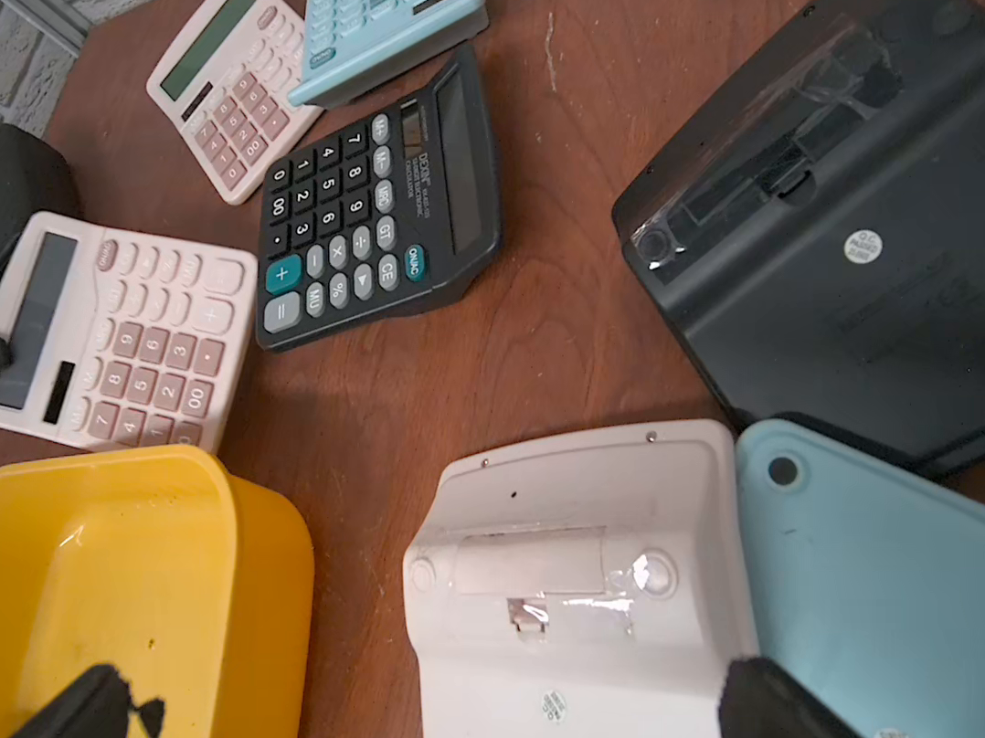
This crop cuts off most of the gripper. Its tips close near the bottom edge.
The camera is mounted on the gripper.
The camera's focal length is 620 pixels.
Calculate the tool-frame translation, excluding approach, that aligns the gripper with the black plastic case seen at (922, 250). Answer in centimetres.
13.5 cm right, 3.5 cm up
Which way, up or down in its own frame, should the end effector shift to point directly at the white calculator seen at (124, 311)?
down
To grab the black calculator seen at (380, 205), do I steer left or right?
left
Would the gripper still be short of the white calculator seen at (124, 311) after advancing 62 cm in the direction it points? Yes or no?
no
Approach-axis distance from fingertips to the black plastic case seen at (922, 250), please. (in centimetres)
roughly 10.2 cm
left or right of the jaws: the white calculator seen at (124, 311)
left
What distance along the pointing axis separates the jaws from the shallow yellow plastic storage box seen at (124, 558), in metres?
roughly 0.204 m
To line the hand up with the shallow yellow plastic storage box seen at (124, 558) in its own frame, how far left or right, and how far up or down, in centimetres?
18.0 cm left, 17.3 cm down
